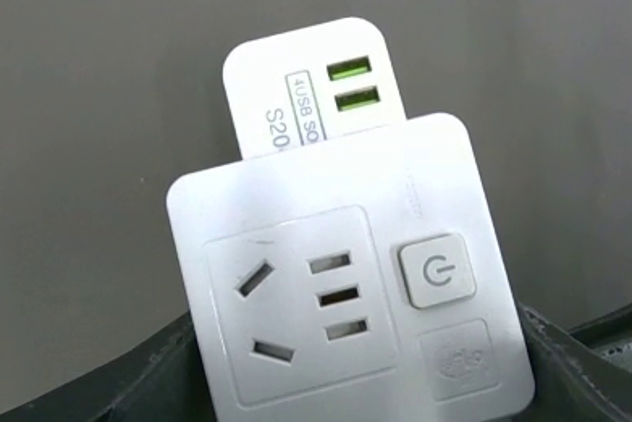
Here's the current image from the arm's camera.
**Question:** If a function returns true when its first argument is nearer the camera, does `check(the grey power button at (437, 275), the long white plastic power strip)` return true?
**Answer:** yes

**Question:** Compared with the white square plastic plug adapter, does the long white plastic power strip need the focus ring turned more toward infinity?
**Answer:** yes

**Question:** Which way would you flick the grey power button at (437, 275), right or left from the camera's view, to widen its gap to the white square plastic plug adapter?
**Answer:** right

**Question:** Which of the white square plastic plug adapter or the long white plastic power strip leaves more empty space between itself and the bottom of the image?
**Answer:** the long white plastic power strip

**Question:** A scan reads the image's pixels row by row starting from the top. Which does it reach first, the grey power button at (437, 275) or the long white plastic power strip?
**Answer:** the long white plastic power strip

**Question:** Cutting the print down the middle and keeping only the left piece, would you still have most of the grey power button at (437, 275)?
**Answer:** no

